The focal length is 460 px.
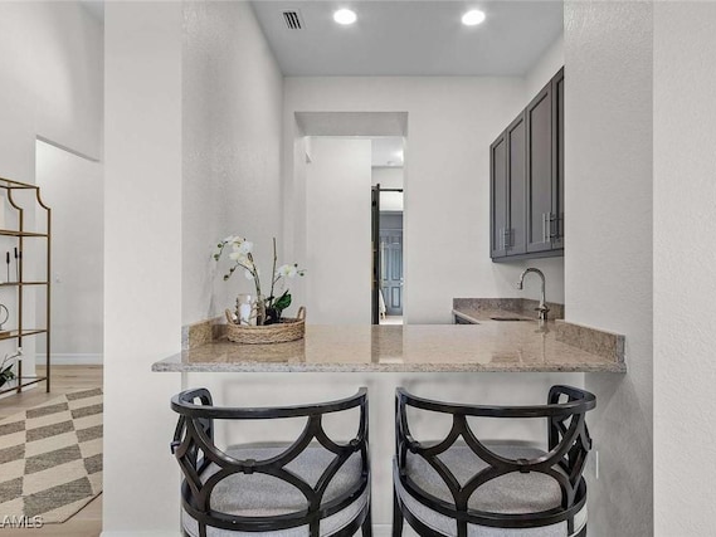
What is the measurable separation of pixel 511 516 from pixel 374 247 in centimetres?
490

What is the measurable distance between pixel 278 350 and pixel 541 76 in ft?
9.68

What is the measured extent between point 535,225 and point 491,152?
4.05 feet

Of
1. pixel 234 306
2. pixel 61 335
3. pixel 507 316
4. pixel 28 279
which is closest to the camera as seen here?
pixel 234 306

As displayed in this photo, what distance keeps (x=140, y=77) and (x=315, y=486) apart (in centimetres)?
156

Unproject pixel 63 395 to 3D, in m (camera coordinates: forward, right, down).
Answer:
(3.96, -2.52, 1.09)

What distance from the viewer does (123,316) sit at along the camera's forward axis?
175cm

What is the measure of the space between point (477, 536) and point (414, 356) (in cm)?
55

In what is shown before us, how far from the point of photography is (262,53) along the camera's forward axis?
3069mm

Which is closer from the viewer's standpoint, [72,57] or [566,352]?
[566,352]

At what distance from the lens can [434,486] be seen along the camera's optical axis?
119 centimetres

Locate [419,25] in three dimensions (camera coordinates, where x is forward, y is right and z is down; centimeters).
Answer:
(302, 40, -158)

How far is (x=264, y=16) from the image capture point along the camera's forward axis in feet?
9.45

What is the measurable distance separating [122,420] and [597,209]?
1.86 m

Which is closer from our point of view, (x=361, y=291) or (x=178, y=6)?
(x=178, y=6)

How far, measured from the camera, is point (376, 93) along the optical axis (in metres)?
3.86

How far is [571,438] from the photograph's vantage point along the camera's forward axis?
1.08 m

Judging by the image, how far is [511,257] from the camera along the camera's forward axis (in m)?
3.24

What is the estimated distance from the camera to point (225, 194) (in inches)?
88.4

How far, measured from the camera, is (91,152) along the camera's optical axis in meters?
4.76

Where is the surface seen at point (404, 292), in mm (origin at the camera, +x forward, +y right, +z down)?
(4007, 403, 208)

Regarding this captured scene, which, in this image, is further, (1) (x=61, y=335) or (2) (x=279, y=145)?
(1) (x=61, y=335)

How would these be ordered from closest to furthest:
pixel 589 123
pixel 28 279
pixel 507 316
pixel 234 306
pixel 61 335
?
pixel 589 123 → pixel 234 306 → pixel 507 316 → pixel 28 279 → pixel 61 335
